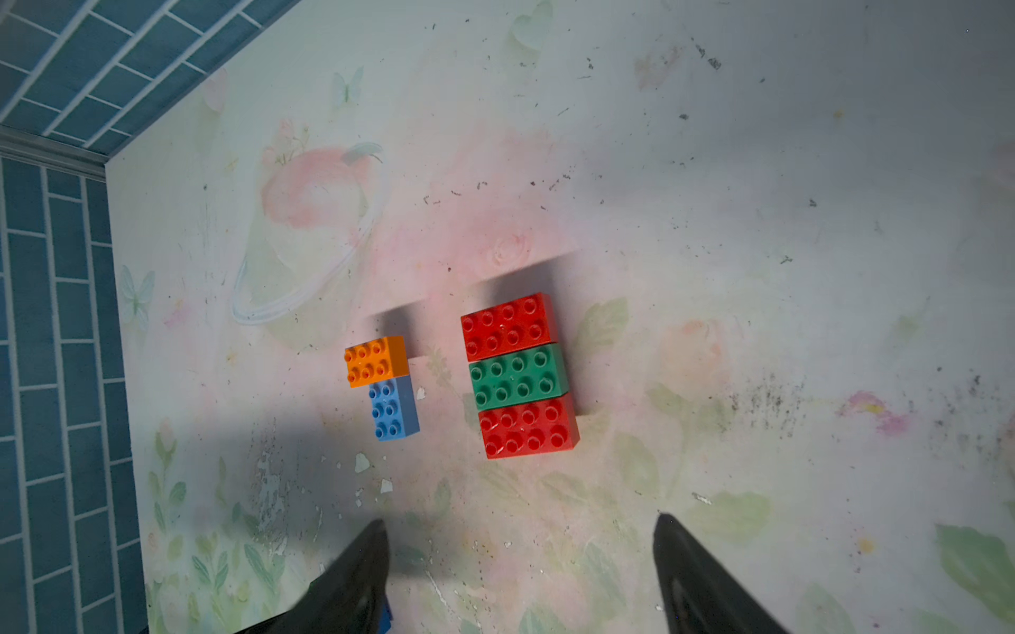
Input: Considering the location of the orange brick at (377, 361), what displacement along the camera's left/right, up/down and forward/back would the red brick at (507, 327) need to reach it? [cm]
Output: left by 10.8, down by 2.5 and forward by 4.9
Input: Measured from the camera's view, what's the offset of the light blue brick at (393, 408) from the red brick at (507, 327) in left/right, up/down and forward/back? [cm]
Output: left by 9.8, down by 6.4 and forward by 5.9
